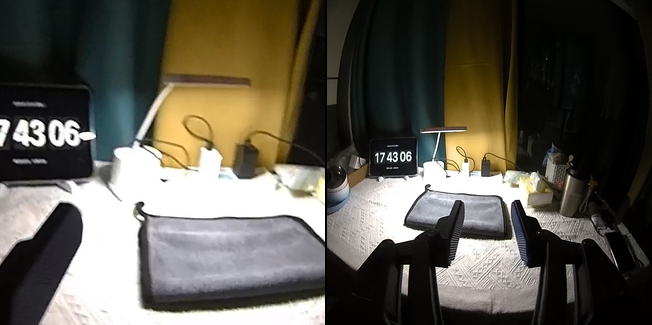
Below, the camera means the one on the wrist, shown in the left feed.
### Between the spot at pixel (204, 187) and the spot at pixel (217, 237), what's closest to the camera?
The spot at pixel (217, 237), by the look of it.

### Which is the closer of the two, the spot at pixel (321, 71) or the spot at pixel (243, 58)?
The spot at pixel (243, 58) is the nearer one.

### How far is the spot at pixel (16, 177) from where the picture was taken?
Somewhere near 57.0 centimetres.

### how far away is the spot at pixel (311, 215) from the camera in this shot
It's about 62.4 centimetres away.

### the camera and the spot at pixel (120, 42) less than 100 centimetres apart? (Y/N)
Y

